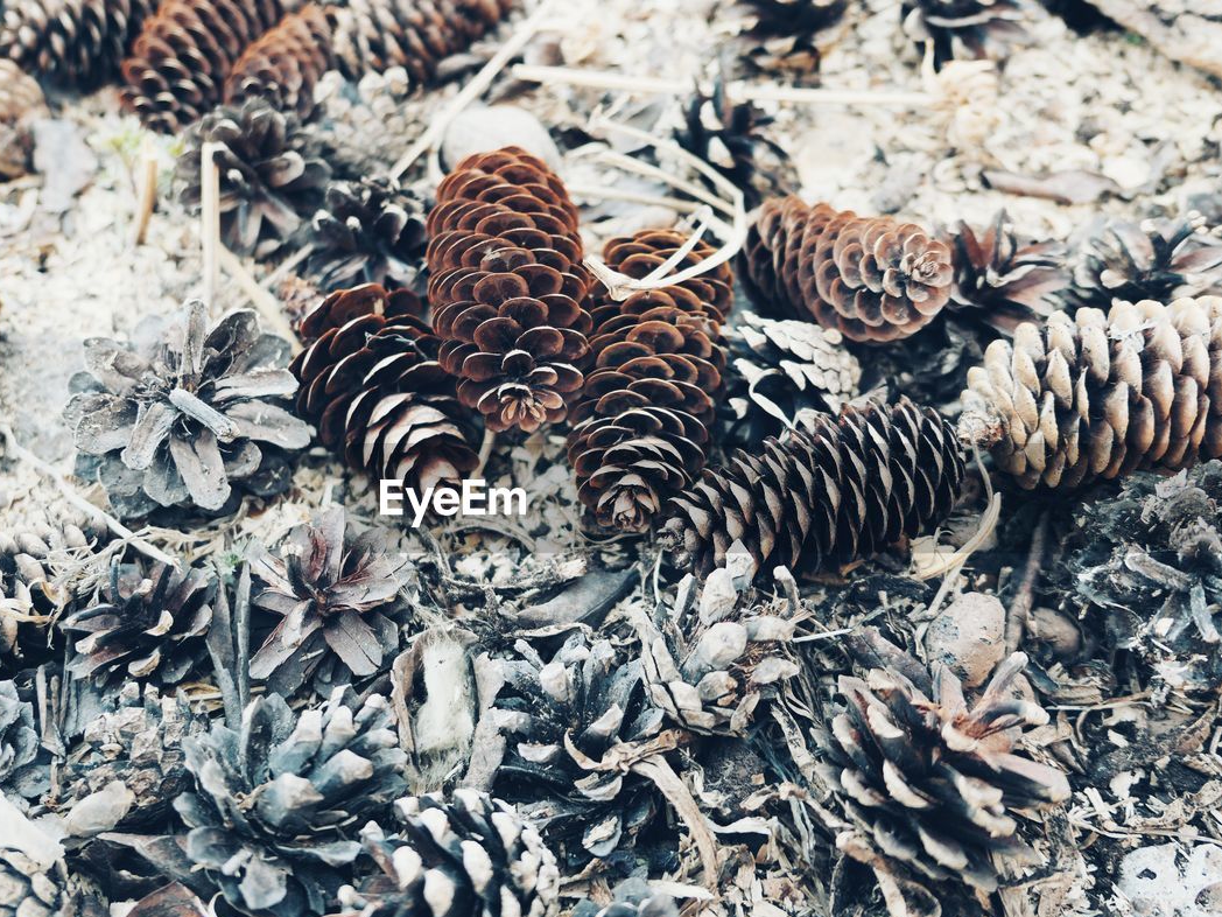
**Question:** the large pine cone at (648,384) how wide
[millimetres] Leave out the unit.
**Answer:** 40

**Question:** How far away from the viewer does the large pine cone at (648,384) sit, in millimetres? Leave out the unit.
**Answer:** 429

